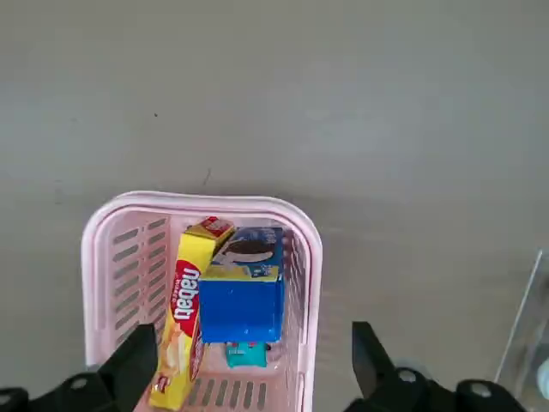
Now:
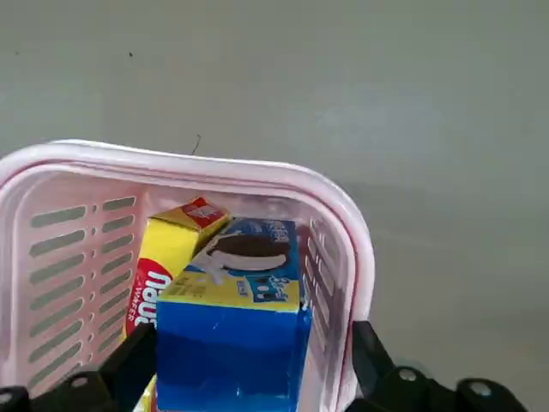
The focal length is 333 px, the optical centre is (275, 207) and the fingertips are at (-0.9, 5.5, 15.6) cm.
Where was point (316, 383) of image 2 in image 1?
[297, 330]
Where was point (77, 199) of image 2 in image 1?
[134, 224]
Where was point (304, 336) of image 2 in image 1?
[280, 294]
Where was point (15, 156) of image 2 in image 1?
[107, 206]
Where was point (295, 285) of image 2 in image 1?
[276, 268]
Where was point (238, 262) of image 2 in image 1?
[242, 257]
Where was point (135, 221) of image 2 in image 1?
[166, 235]
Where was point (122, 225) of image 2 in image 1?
[159, 238]
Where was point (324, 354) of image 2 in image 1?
[299, 310]
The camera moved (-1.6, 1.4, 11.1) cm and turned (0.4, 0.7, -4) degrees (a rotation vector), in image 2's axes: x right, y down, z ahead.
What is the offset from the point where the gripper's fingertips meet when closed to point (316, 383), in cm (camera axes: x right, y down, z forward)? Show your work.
Same point in image 1: (297, 330)
Lens distortion: small
Without the rotation = (297, 330) rotated by (-0.4, -0.7, 4) degrees = (284, 334)
Parallax in y = 334 - 383 = -49 px
Pixels from centre = 334 - 207 = 127 px
Depth = (focal length × move down - pixels from centre × move ahead) / parallax = (333 × 1.4 - 127 × 11.1) / (-49) = (466.2 - 1409.7) / (-49) = -943.5 / (-49) = 19.3 cm
Right of the camera = (x - centre x) × depth / focal length = (316 - 275) × 19.3 / 333 = 2.4 cm
Down from the camera = (y - centre y) × depth / focal length = (383 - 207) × 19.3 / 333 = 10.2 cm
Offset = (right, down, depth) - fingertips = (2.4, 10.2, 19.3) - (-0.9, 5.5, 15.6) = (3.3, 4.7, 3.7) cm
Between the fingers? no
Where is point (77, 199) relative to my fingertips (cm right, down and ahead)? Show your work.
Same point in image 1: (134, 224)
Lens distortion: small
Without the rotation = (134, 224) rotated by (-0.4, -0.7, 4) degrees = (128, 216)
Parallax in x = 128 - 77 = 51 px
Pixels from centre = 128 - 275 = -147 px
Depth = (focal length × move right - pixels from centre × move ahead) / parallax = (333 × (-1.6) - (-147) × 11.1) / 51 = (-532.8 - (-1631.7)) / 51 = 1098.9 / 51 = 21.5 cm
Right of the camera ≈ -12.9 cm
Down from the camera ≈ -0.5 cm
Offset = (right, down, depth) - fingertips = (-12.9, -0.5, 21.5) - (-0.9, 5.5, 15.6) = (-12.0, -6.0, 5.9) cm
Between the fingers? no
